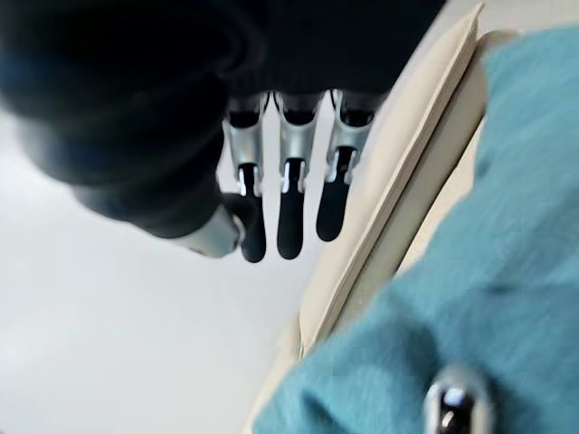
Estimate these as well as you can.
Input: Which one is less deep in the scene, the point at <323, 46> or the point at <576, 273>? Answer in a sentence.
Output: Depth-wise, of the point at <323, 46> and the point at <576, 273>, the nearer is the point at <323, 46>.
Input: Which is nearest the camera out of the point at <542, 305> and the point at <429, 250>? Answer in a sentence.
Output: Of the point at <542, 305> and the point at <429, 250>, nearest the camera position is the point at <542, 305>.
Input: Between the point at <429, 250> and the point at <197, 205>, how far is it in centimetres? Answer in a sentence.
Output: The distance from the point at <197, 205> to the point at <429, 250> is 9.9 cm.
Input: Work out how far the point at <576, 273> is from the point at <517, 292>. Answer in centimetres. Answer in a sentence.
Output: As the crow flies, the point at <576, 273> to the point at <517, 292> is 1.7 cm.
